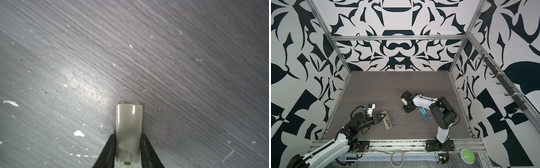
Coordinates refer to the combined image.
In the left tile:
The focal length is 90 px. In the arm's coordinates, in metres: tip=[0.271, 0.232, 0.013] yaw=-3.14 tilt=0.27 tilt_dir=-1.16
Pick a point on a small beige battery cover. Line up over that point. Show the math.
Small beige battery cover: pixel (129, 120)
Going straight down, the gripper lands at: (127, 138)
Error right in the image ~ 0.002 m
Error up in the image ~ 0.021 m
Image right, in the arm's axes = (cos(yaw), sin(yaw)) = (cos(-3.14), sin(-3.14)) = (-1.000, -0.002)
Image up, in the arm's axes = (-sin(yaw), cos(yaw)) = (0.002, -1.000)
Move = error right * image right + error up * image up = 0.002 * (-1.000, -0.002) + 0.021 * (0.002, -1.000) = (-0.002, -0.021) m
Goal = tip + move = (0.271, 0.232) + (-0.002, -0.021) = (0.269, 0.211) m
Distance to move = sqrt((-0.002)**2 + (-0.021)**2) = 0.021 m
Lined up to begin with (within 0.02 m)? 0.021 >= 0.02, so no
